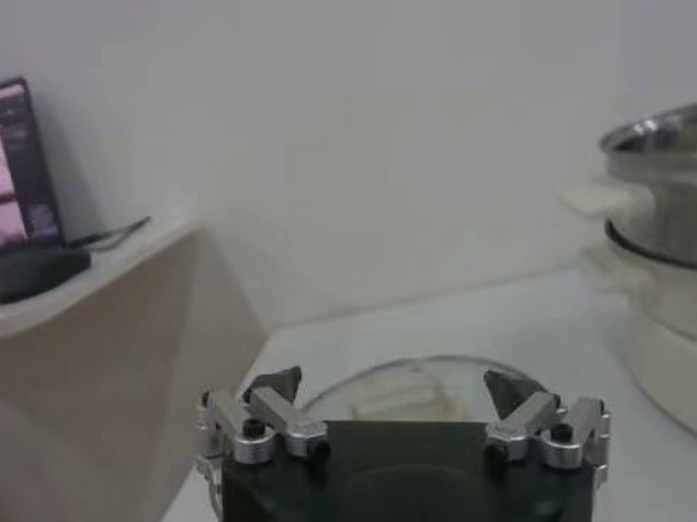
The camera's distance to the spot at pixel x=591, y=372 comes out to 44.4 centimetres.
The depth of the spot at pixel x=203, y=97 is 66.9 centimetres.
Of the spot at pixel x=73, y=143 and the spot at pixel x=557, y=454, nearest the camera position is the spot at pixel x=557, y=454.
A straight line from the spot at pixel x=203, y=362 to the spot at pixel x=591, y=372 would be 60.8 centimetres long.
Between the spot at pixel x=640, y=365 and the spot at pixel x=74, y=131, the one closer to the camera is the spot at pixel x=640, y=365.
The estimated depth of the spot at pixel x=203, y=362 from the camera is 80.7 centimetres.
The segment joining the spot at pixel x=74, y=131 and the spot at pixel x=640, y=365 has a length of 78.5 centimetres.
